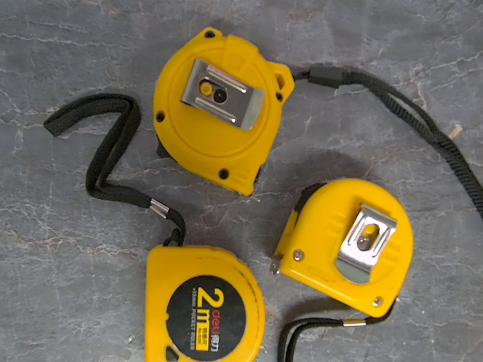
1. Find the distance between the black label and the camera. I need it in centimeters. Round it.
roughly 16 centimeters
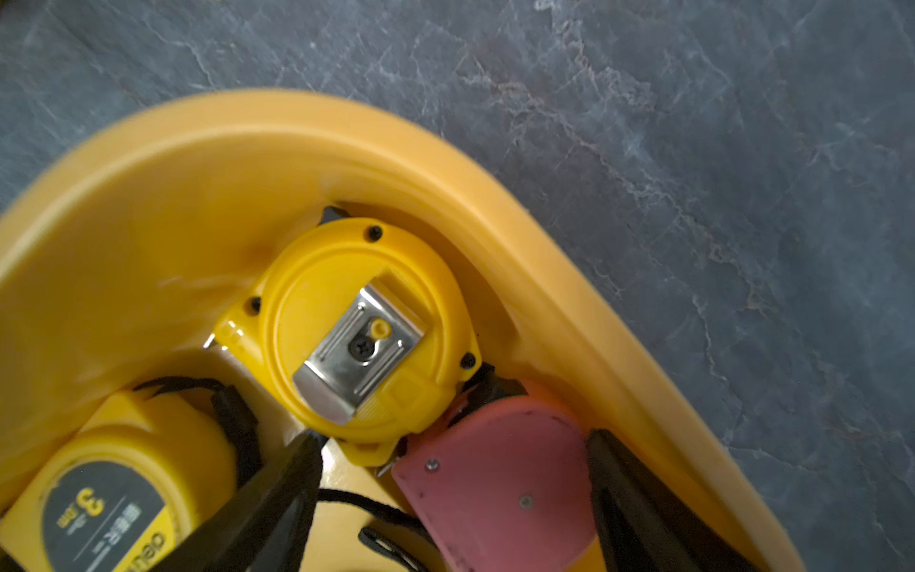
2. Find the distance between the tape measure @ (348, 330) and the camera. I need it in centimeters. Round it.
roughly 8 centimeters
